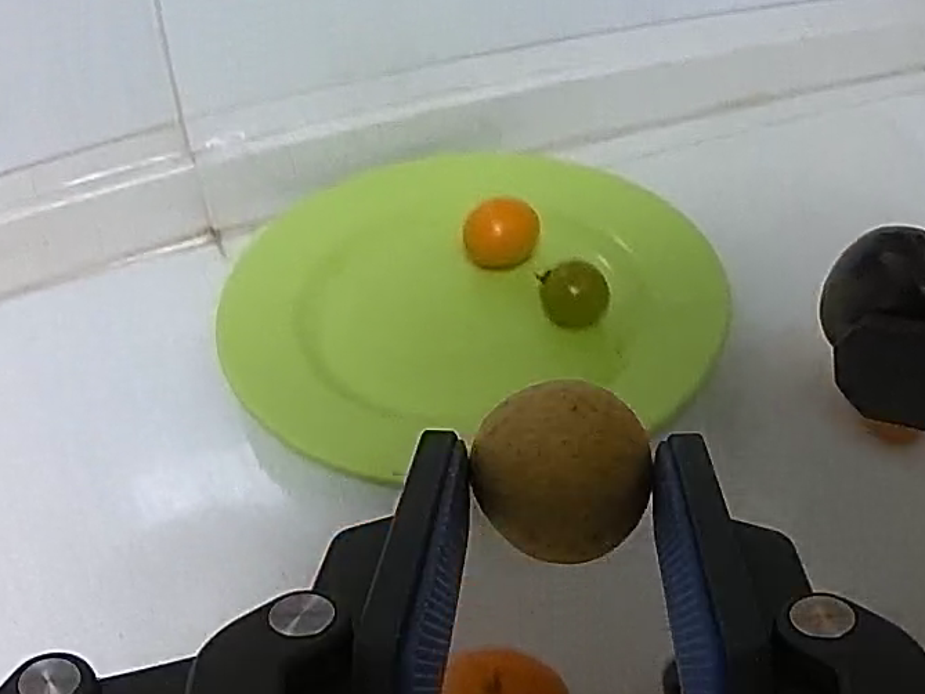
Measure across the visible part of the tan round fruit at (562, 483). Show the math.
Actual size ≈ 2.7 cm
Opposite edges: (562, 378), (562, 564)
Size in pixels = 564 - 378 = 186 px
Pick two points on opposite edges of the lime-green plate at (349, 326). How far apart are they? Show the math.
Actual size ≈ 21.8 cm
Opposite edges: (214, 351), (724, 269)
Size in pixels = √((724 - 214)² + (351 - 269)²) = 517 px
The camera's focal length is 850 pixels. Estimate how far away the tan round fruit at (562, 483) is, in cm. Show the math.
Depth = focal length · actual size / size in pixels = 850 · 2.7 / 186 = 12.3 cm
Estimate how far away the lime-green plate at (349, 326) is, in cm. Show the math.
Depth = focal length · actual size / size in pixels = 850 · 21.8 / 517 = 35.8 cm
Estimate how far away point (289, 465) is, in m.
0.299
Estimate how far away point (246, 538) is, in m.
0.270
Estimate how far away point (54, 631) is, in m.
0.229
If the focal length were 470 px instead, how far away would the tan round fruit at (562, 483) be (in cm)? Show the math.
Depth = focal length · actual size / size in pixels = 470 · 2.7 / 186 = 6.8 cm
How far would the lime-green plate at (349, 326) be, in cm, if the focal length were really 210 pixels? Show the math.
Depth = focal length · actual size / size in pixels = 210 · 21.8 / 517 = 8.9 cm
